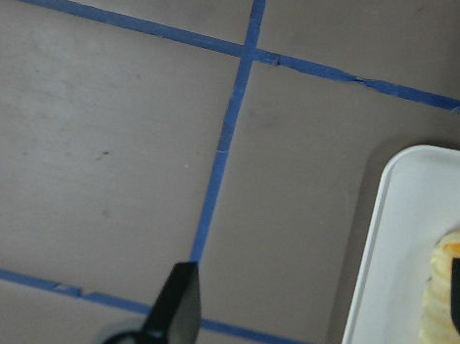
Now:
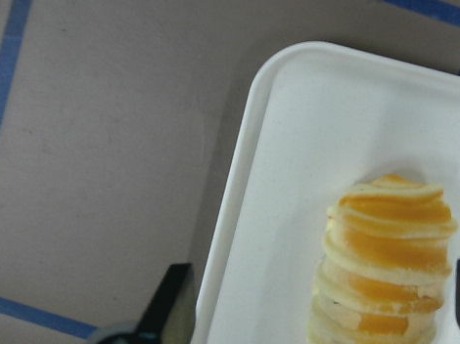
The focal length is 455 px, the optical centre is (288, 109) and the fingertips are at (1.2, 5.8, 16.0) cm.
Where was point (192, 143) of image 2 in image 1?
[339, 211]
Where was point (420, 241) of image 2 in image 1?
out of view
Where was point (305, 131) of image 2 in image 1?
[415, 200]
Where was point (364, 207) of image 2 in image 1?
out of view
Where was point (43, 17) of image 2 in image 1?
[242, 137]
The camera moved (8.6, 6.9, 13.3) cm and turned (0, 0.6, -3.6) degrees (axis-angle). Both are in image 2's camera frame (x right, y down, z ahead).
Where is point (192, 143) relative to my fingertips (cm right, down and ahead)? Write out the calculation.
Same point in image 1: (339, 211)
Lens distortion: small
With the camera's turn undone = (339, 211) rotated by (0, -0.6, 3.6) degrees = (328, 214)
Parallax in x = 328 - 192 = 136 px
Pixels from centre = 328 - 288 = 40 px
Depth = (focal length * move right - pixels from centre * move ahead) / parallax = (455 * 8.6 - 40 * 13.3) / 136 = (3913 - 532) / 136 = 3381 / 136 = 24.9 cm
Right of the camera = (x - centre x) * depth / focal length = (192 - 288) * 24.9 / 455 = -5.3 cm
Down from the camera = (y - centre y) * depth / focal length = (143 - 109) * 24.9 / 455 = 1.9 cm
Offset = (right, down, depth) - fingertips = (-5.3, 1.9, 24.9) - (1.2, 5.8, 16.0) = (-6.5, -3.9, 8.9) cm
Is that point where the fingertips would close? no
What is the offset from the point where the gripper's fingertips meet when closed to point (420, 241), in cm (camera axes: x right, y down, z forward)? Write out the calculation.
Same point in image 1: out of view, so can't triangulate
Estimated depth ~ 21.9 cm
Right of the camera = (x - centre x) * depth / focal length = (420 - 288) * 21.9 / 455 = 6.4 cm
Down from the camera = (y - centre y) * depth / focal length = (241 - 109) * 21.9 / 455 = 6.4 cm
Offset = (right, down, depth) - fingertips = (6.4, 6.4, 21.9) - (1.2, 5.8, 16.0) = (5.2, 0.6, 5.9) cm
Is that point where the fingertips would close? no
